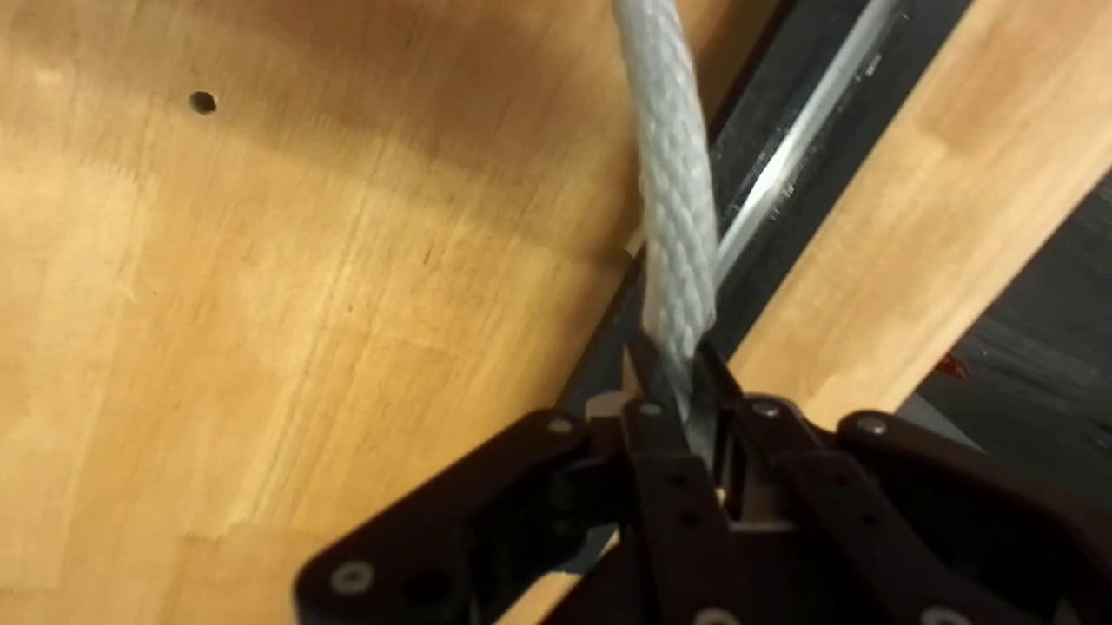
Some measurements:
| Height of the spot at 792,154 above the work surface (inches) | 2 |
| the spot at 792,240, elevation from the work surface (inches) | 2 |
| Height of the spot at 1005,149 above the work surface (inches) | 0 |
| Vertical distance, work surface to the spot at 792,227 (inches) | 2 |
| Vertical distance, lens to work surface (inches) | 11 |
